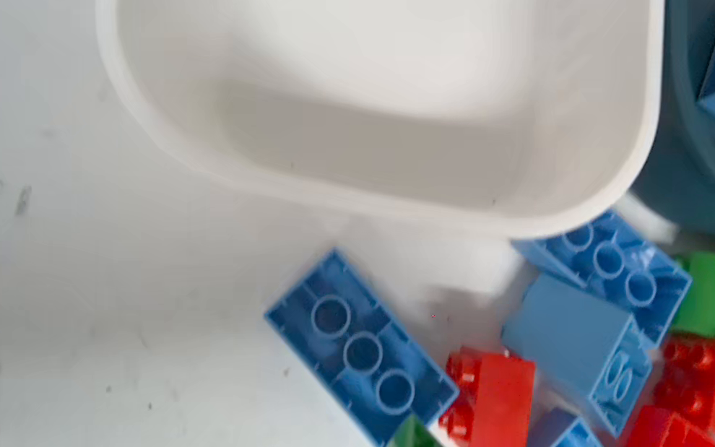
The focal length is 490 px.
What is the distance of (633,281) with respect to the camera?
0.180 m

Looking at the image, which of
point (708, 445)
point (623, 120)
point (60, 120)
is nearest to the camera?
point (623, 120)

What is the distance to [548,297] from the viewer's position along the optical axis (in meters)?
0.177

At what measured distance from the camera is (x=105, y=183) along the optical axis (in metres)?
0.196

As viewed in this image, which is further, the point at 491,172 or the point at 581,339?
the point at 491,172

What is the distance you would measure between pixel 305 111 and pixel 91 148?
0.078m

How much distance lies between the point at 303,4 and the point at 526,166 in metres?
0.113

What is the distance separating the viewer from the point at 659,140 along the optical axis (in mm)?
156

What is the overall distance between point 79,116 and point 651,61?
20.3 centimetres

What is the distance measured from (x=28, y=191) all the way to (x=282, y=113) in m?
0.091

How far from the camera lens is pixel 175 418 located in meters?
0.185

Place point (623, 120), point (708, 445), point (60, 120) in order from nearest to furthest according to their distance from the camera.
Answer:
point (623, 120) < point (708, 445) < point (60, 120)

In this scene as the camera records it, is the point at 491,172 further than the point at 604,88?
Yes

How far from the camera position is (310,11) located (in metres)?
0.207

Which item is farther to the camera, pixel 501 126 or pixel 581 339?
pixel 501 126

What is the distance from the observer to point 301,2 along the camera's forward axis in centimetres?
20.7

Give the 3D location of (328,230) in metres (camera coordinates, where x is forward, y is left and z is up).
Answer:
(0.196, 0.010, -0.002)

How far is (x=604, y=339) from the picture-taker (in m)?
0.157

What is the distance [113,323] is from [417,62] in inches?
5.79

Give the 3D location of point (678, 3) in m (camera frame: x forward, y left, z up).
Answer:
(0.143, -0.107, 0.069)

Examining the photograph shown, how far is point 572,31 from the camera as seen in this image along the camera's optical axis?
0.193 m

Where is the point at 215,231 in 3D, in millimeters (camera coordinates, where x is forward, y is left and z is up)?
(195, 51, -2)

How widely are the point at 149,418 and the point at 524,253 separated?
0.145 metres
